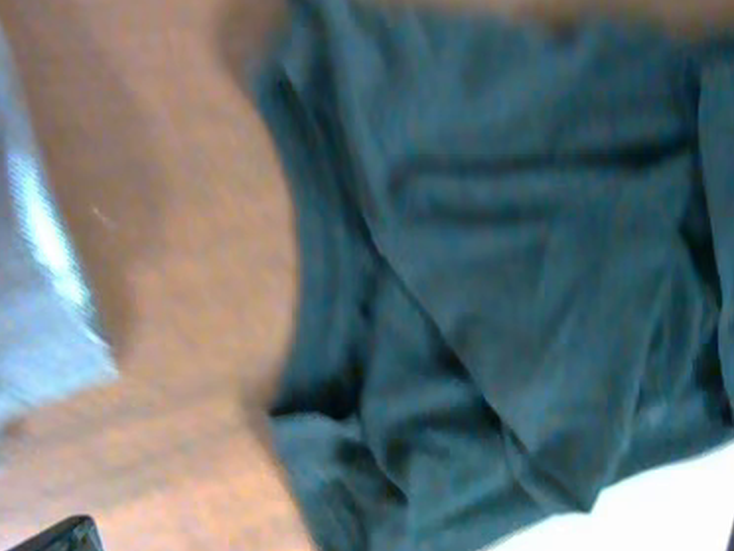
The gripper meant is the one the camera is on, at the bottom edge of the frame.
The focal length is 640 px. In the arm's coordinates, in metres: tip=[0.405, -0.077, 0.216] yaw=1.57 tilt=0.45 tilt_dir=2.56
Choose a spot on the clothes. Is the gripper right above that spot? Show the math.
Clothes: pixel (579, 261)
Going straight down, the gripper lands at: (300, 350)
Offset right in the picture ~ 0.137 m
Offset up in the picture ~ 0.044 m
Picture right, in the arm's axes = (cos(yaw), sin(yaw)) = (cos(1.57), sin(1.57)) = (0.001, 1.000)
Picture up, in the arm's axes = (-sin(yaw), cos(yaw)) = (-1.000, 0.001)
Move = offset right * picture right + offset up * picture up = 0.137 * (0.001, 1.000) + 0.044 * (-1.000, 0.001) = (-0.044, 0.137) m
Target = tip + move = (0.405, -0.077) + (-0.044, 0.137) = (0.361, 0.060) m
Length of the move = sqrt((-0.044)**2 + 0.137**2) = 0.144 m
Lined up (within 0.02 m)? 0.144 >= 0.02, so no
